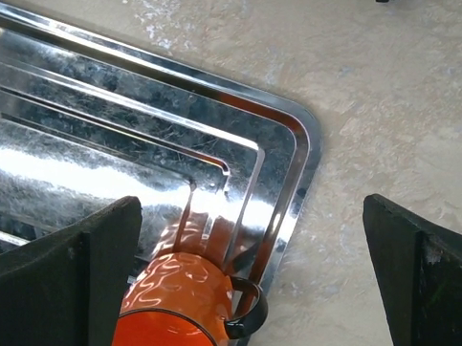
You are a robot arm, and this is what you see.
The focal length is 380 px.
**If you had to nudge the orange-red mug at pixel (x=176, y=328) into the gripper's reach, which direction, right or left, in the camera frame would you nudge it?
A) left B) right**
B) right

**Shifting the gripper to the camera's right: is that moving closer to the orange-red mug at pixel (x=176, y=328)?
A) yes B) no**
B) no

